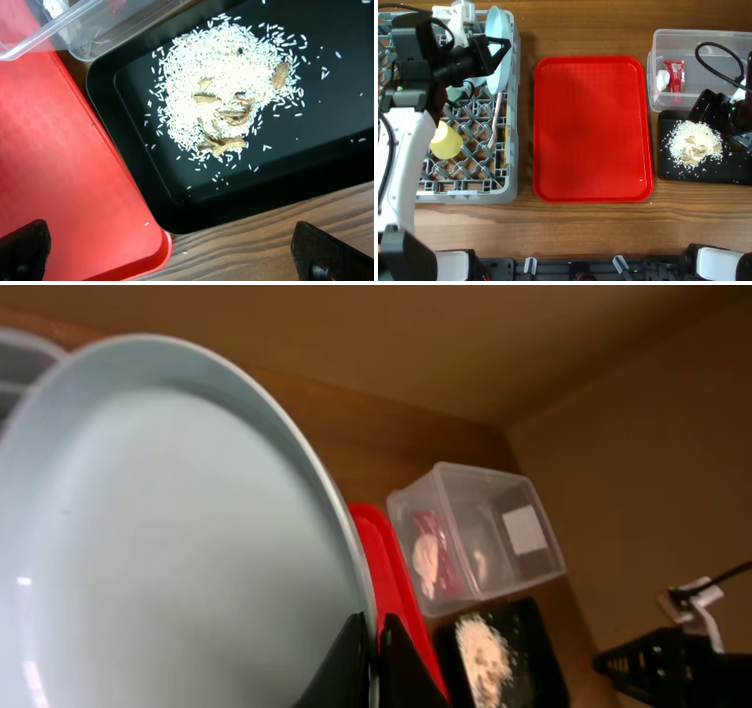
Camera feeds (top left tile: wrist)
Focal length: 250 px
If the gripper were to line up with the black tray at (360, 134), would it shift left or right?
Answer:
right
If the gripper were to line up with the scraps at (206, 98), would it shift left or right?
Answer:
right
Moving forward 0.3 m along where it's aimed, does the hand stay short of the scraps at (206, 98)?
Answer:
nope
